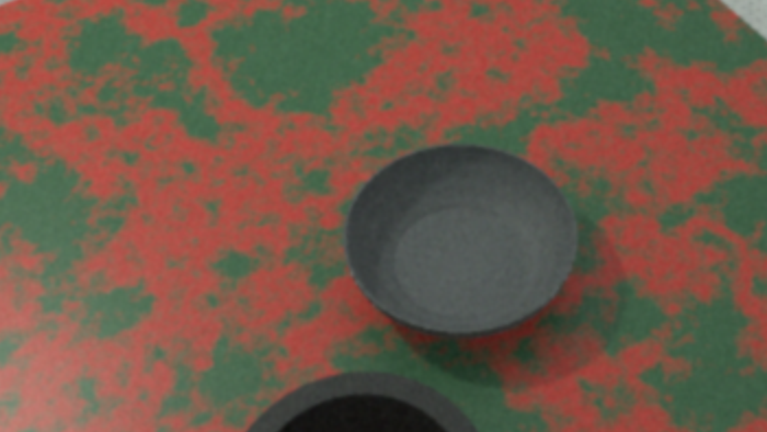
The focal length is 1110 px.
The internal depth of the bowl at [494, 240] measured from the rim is 0.022 m.
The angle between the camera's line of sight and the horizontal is 52 deg.
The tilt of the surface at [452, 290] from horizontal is 0 deg.
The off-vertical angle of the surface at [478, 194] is 59 deg.
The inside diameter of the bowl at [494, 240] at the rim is 0.098 m.
